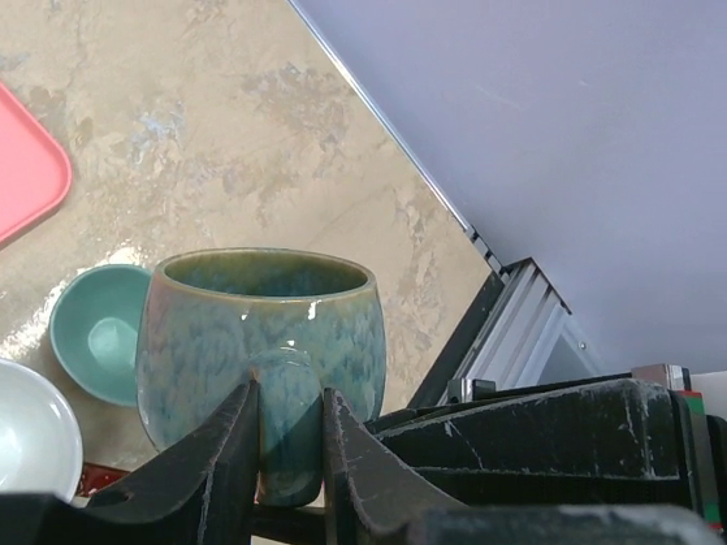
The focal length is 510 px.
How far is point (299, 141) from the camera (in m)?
0.500
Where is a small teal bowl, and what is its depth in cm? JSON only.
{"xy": [95, 319], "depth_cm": 35.7}
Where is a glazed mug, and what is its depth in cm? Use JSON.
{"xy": [289, 319], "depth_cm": 16.6}
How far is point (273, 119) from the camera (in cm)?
48.9
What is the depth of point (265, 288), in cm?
23.9
